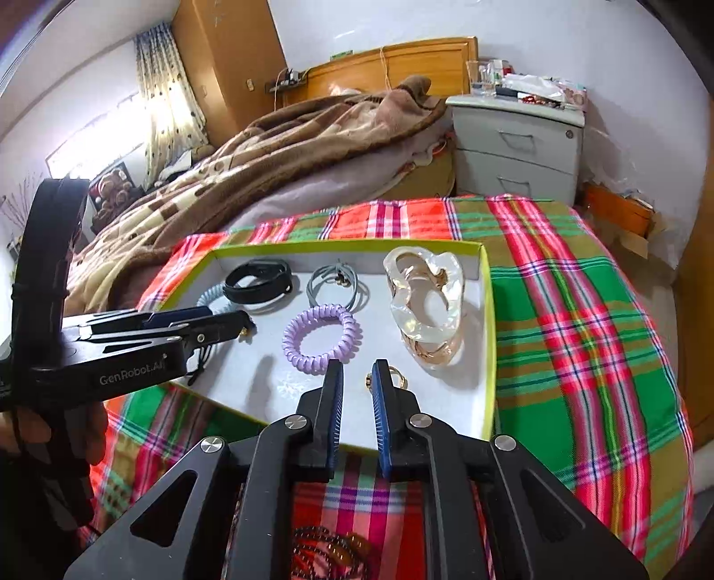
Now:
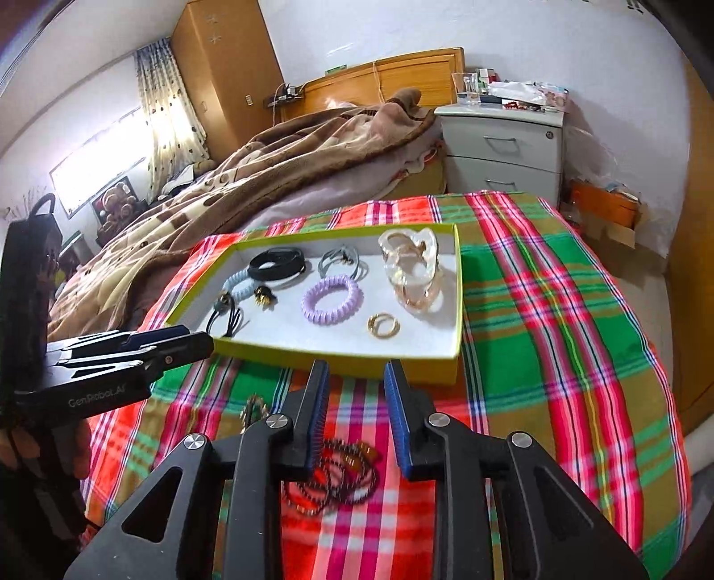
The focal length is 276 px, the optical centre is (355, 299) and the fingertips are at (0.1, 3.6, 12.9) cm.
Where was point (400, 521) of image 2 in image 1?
out of view
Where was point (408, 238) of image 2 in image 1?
[423, 261]
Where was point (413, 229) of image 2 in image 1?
[430, 249]
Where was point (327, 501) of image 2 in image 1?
out of view
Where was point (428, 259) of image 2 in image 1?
[451, 299]
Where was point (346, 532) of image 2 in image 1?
out of view
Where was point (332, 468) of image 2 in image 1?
[317, 557]
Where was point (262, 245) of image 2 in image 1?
[243, 254]
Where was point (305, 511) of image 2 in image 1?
out of view
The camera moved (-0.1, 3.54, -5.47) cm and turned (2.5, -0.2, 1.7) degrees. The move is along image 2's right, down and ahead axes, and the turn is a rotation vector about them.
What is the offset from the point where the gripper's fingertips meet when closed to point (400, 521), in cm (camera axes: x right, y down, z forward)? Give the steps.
Match in image 1: out of view, so can't triangulate
Depth by eye ~ 11.0 cm
Right of the camera ~ 2.4 cm
Down from the camera ~ 11.8 cm
Offset = (right, down, depth) - fingertips = (2.4, 11.8, 11.0) - (0.1, 3.6, 12.9) = (2.3, 8.2, -1.9) cm
Between the fingers? no
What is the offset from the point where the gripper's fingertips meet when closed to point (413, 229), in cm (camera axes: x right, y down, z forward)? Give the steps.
Match in image 1: (430, 249)
Lens distortion: too large to triangulate
Depth by eye ~ 25.4 cm
Right of the camera ~ 5.6 cm
Down from the camera ~ -6.8 cm
Offset = (right, down, depth) - fingertips = (5.6, -6.8, 25.4) - (0.1, 3.6, 12.9) = (5.5, -10.4, 12.5) cm
Between the fingers? no
